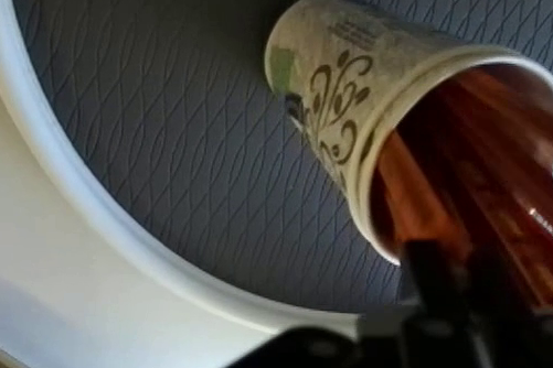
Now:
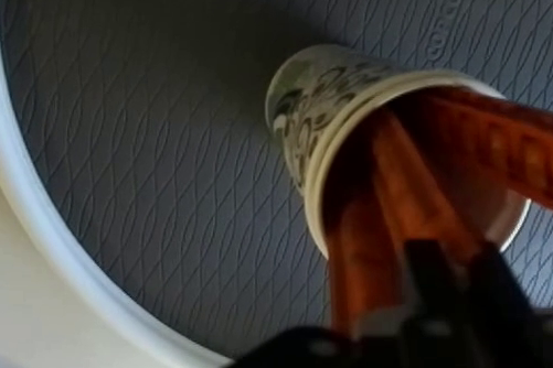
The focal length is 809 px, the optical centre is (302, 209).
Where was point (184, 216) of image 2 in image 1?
[194, 139]
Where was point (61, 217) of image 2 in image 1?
[67, 137]
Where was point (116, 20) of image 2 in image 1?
out of view
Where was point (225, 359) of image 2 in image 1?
[234, 288]
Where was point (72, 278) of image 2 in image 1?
[78, 200]
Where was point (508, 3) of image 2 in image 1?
out of view
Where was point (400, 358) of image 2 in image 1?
on the gripper
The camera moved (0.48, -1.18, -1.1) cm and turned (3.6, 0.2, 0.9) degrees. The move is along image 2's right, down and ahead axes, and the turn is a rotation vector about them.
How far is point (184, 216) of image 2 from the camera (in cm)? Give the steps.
Match in image 1: (194, 139)
Lens distortion: small
With the camera's turn undone = (194, 139) rotated by (-3.6, -0.2, -0.9) degrees = (191, 192)
Parallax in y = 192 - 216 = -24 px
Pixels from centre = 192 - 209 = -17 px
Depth = (focal length * move down - pixels from centre * move ahead) / parallax = (809 * (-1.18) - (-17) * (-1.1)) / (-24) = (-954.62 - 18.7) / (-24) = -973.32 / (-24) = 40.6 cm
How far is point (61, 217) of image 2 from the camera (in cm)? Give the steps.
Match in image 1: (67, 137)
Lens distortion: small
With the camera's turn undone = (67, 137) rotated by (-3.6, -0.2, -0.9) degrees = (64, 192)
Parallax in y = 192 - 217 = -25 px
Pixels from centre = 192 - 209 = -17 px
Depth = (focal length * move down - pixels from centre * move ahead) / parallax = (809 * (-1.18) - (-17) * (-1.1)) / (-25) = (-954.62 - 18.7) / (-25) = -973.32 / (-25) = 38.9 cm
